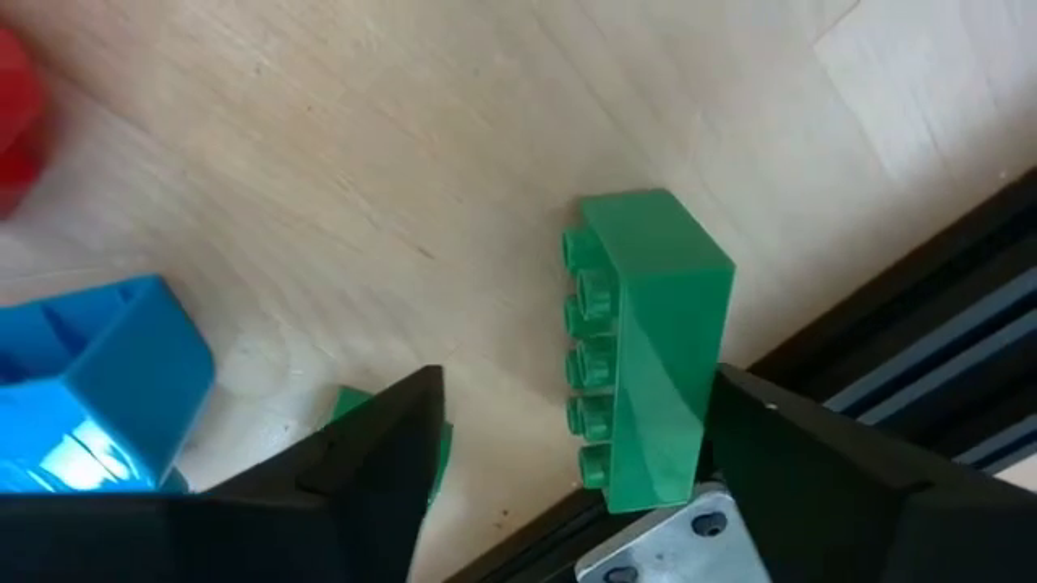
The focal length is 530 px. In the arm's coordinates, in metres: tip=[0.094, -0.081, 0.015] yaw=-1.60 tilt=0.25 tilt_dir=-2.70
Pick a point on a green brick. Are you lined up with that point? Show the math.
Green brick: at (650, 350)
Where the gripper would land: (566, 366)
Error right in the image ≈ 0.013 m
Error up in the image ≈ 0.014 m
Image right, in the arm's axes = (cos(yaw), sin(yaw)) = (cos(-1.60), sin(-1.60)) = (-0.029, -1.000)
Image up, in the arm's axes = (-sin(yaw), cos(yaw)) = (1.000, -0.029)
Move = error right * image right + error up * image up = 0.013 * (-0.029, -1.000) + 0.014 * (1.000, -0.029) = (0.014, -0.013) m
New position = tip + move = (0.094, -0.081) + (0.014, -0.013) = (0.108, -0.094) m
Length of the move = sqrt(0.014^2 + (-0.013)^2) = 0.019 m
Lined up (within 0.02 m)? 0.019 < 0.02, so yes
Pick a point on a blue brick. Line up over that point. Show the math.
Blue brick: at (89, 381)
Where the gripper would land: (566, 366)
Error right in the image ≈ -0.084 m
Error up in the image ≈ 0.016 m, after correcting for the viewing angle (in raw pixels, the point is below the landing spot)
Image right, in the arm's axes = (cos(yaw), sin(yaw)) = (cos(-1.60), sin(-1.60)) = (-0.029, -1.000)
Image up, in the arm's axes = (-sin(yaw), cos(yaw)) = (1.000, -0.029)
Move = error right * image right + error up * image up = -0.084 * (-0.029, -1.000) + 0.016 * (1.000, -0.029) = (0.018, 0.084) m
New position = tip + move = (0.094, -0.081) + (0.018, 0.084) = (0.112, 0.003) m
Length of the move = sqrt(0.018^2 + 0.084^2) = 0.086 m
Lined up before moving (within 0.02 m)? 0.086 >= 0.02, so no
